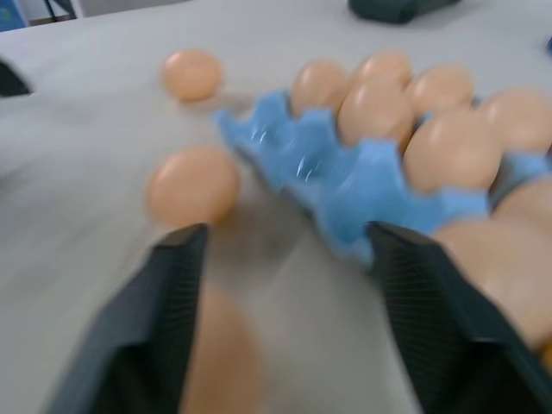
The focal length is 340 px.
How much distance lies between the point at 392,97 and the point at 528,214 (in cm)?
9.0

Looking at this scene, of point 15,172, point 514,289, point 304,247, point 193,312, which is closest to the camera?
point 193,312

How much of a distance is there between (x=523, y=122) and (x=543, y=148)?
0.017 metres

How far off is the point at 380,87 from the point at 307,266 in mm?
109

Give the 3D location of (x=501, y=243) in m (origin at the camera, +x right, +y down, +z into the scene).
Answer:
(0.079, 0.013, 0.115)

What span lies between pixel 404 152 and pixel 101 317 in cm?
16.5

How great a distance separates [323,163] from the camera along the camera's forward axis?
0.192 m

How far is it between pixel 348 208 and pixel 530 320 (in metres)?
0.082

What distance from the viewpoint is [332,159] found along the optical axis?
0.620 feet

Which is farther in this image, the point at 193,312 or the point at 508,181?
the point at 508,181

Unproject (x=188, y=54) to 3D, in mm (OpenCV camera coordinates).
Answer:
(-69, -126, 283)

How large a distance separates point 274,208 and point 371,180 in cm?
5.7

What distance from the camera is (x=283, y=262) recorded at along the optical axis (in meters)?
0.166

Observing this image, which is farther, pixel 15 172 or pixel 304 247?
pixel 15 172

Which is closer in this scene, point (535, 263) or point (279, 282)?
point (535, 263)

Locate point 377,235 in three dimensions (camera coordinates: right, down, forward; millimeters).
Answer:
(31, 9, 100)

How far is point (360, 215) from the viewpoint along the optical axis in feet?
0.544

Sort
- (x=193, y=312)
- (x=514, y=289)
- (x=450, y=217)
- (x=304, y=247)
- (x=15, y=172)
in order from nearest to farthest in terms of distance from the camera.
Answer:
(x=193, y=312) < (x=514, y=289) < (x=450, y=217) < (x=304, y=247) < (x=15, y=172)

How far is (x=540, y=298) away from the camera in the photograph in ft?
0.360

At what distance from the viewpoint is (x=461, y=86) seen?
209mm

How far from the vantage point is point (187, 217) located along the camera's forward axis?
163mm

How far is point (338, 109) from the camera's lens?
0.211m

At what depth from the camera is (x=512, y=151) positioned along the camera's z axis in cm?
16.8
